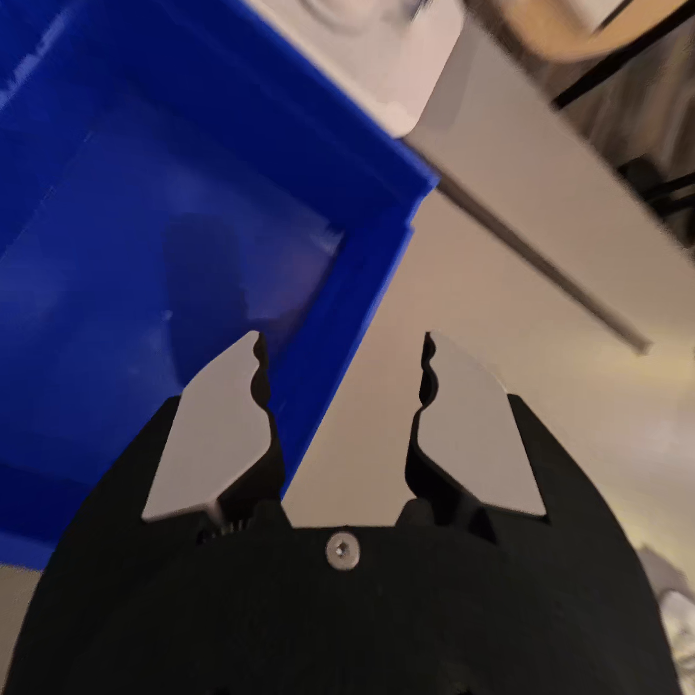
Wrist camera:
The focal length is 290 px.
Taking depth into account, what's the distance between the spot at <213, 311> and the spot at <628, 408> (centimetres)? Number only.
53.0
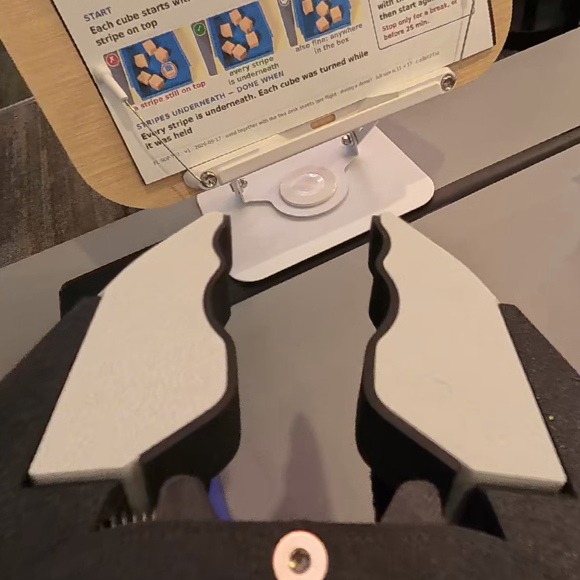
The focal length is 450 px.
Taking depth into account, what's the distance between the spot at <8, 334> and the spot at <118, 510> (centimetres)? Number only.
45.5
